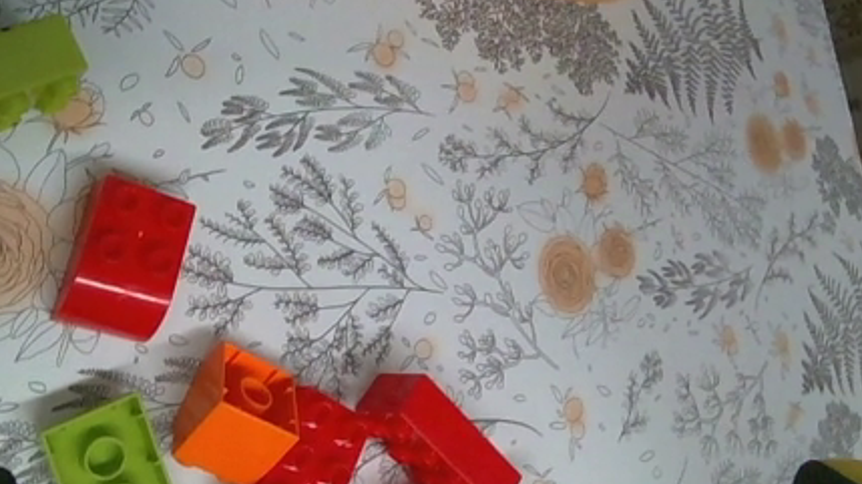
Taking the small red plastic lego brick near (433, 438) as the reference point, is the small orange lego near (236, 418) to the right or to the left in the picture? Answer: Left
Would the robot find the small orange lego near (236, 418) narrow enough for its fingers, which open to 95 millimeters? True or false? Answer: True
